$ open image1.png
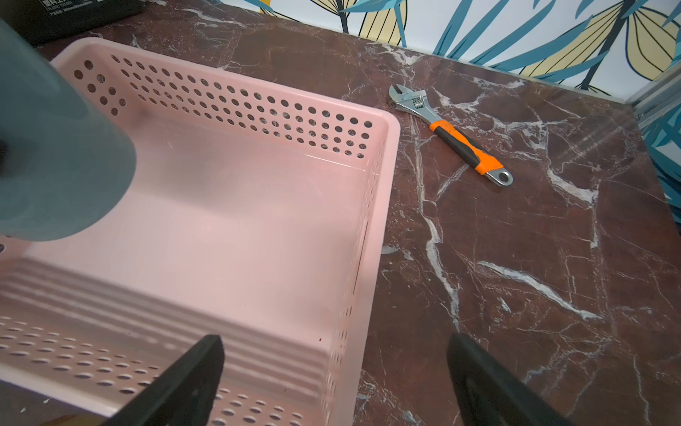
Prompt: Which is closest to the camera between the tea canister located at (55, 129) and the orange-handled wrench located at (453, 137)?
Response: The tea canister

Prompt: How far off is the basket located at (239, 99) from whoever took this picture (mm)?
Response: Approx. 259 mm

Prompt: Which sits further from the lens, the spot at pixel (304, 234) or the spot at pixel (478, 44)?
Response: The spot at pixel (478, 44)

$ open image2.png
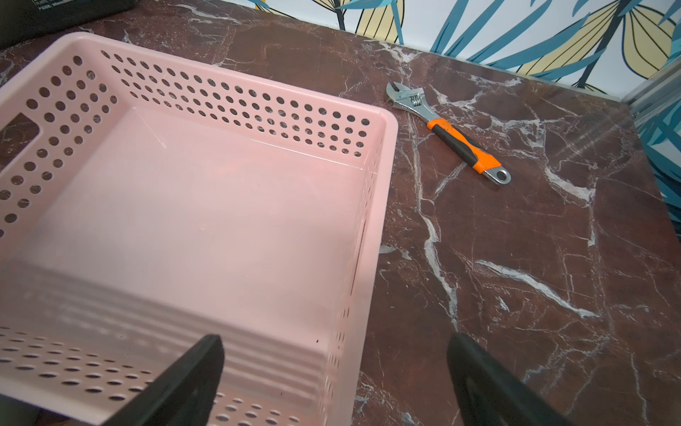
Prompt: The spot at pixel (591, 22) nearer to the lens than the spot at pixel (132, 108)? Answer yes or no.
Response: No

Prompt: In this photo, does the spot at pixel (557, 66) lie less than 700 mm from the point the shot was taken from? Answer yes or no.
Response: Yes

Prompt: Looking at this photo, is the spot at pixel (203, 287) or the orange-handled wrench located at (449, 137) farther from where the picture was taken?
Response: The orange-handled wrench located at (449, 137)

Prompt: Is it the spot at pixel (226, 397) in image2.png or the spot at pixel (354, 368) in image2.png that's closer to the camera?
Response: The spot at pixel (354, 368) in image2.png

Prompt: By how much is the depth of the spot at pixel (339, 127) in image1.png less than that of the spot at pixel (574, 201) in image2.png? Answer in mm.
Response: 47 mm

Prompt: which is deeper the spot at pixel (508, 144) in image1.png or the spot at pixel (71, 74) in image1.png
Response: The spot at pixel (508, 144) in image1.png

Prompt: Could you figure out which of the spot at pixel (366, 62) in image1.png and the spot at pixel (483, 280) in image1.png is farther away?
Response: The spot at pixel (366, 62) in image1.png

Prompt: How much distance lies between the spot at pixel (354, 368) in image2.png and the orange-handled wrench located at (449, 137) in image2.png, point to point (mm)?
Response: Approx. 287 mm

